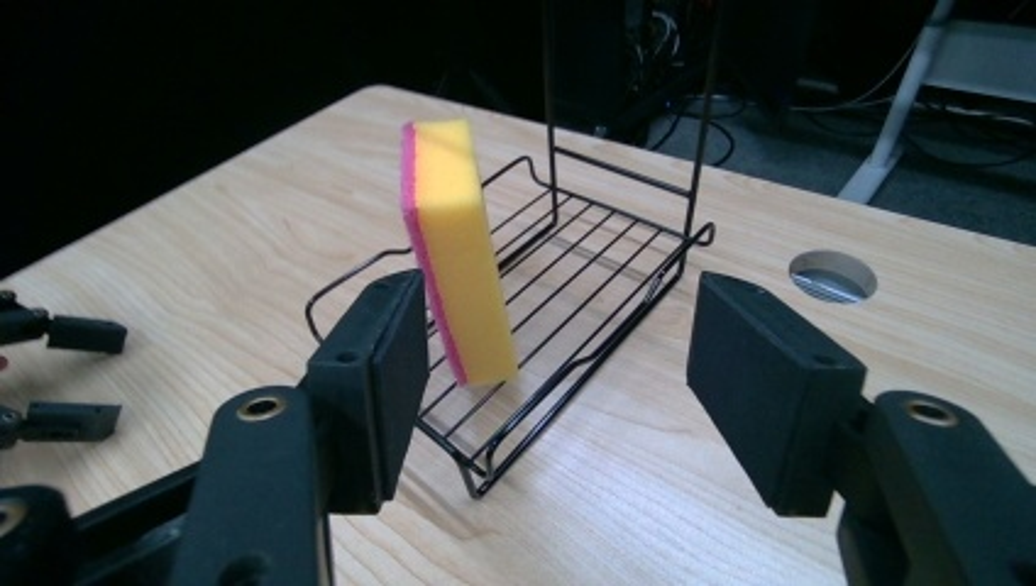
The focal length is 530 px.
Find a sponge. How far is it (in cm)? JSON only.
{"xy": [443, 206], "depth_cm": 18.9}
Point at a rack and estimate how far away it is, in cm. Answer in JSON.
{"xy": [592, 262], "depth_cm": 37.1}
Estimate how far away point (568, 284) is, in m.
0.359
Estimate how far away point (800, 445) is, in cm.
7.3
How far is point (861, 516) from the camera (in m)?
0.068
